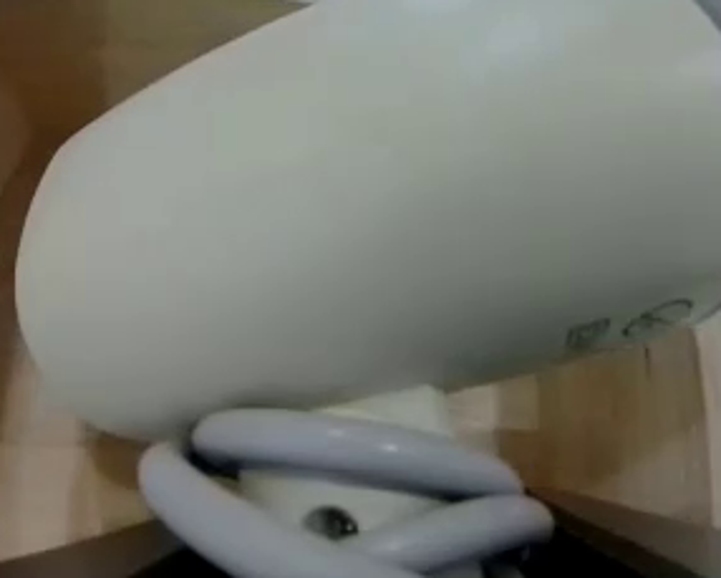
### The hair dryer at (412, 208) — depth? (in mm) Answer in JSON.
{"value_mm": 47}

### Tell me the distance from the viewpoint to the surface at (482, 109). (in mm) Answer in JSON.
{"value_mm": 42}

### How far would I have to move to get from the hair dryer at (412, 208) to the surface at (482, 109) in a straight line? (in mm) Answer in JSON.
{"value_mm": 15}

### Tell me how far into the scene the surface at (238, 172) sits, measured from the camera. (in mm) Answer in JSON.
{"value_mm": 49}

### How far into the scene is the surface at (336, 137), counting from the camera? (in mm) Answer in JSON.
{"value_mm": 46}

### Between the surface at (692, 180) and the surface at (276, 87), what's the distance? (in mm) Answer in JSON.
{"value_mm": 59}

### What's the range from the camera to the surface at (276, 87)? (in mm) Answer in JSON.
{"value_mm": 48}

